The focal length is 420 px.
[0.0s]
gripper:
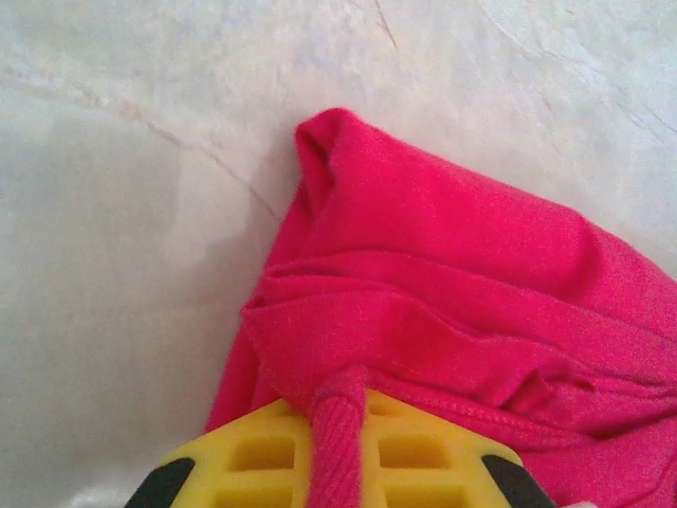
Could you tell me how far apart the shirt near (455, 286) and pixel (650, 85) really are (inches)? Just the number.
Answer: 5.1
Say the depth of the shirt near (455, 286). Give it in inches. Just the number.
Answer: 4.0
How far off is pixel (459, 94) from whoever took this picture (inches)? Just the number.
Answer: 4.5
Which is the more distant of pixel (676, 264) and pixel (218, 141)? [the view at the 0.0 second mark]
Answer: pixel (676, 264)
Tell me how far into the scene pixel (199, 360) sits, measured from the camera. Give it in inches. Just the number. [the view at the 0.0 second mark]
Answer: 3.6
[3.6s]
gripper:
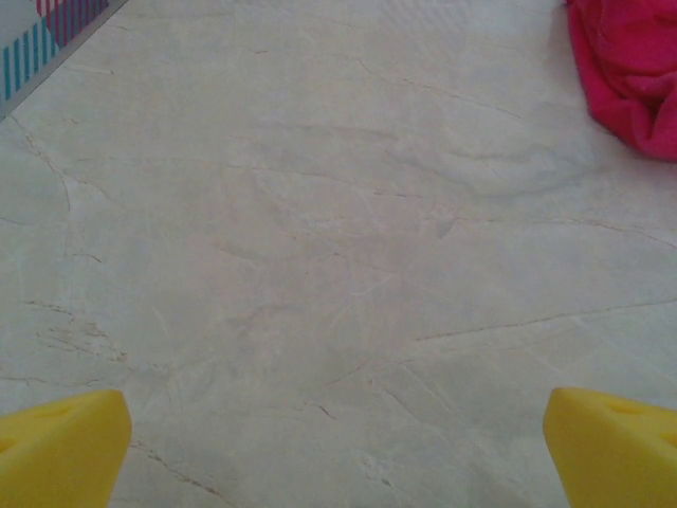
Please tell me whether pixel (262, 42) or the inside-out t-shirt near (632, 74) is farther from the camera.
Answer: pixel (262, 42)
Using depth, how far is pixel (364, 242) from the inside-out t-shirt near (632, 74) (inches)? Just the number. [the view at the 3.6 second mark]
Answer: 6.3
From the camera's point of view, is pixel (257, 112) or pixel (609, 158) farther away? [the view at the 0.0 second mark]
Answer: pixel (609, 158)
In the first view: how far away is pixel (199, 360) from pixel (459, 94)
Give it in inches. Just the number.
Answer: 3.8
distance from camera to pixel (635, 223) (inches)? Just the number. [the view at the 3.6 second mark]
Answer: 6.7
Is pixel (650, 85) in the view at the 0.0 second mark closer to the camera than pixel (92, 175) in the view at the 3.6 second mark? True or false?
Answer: true
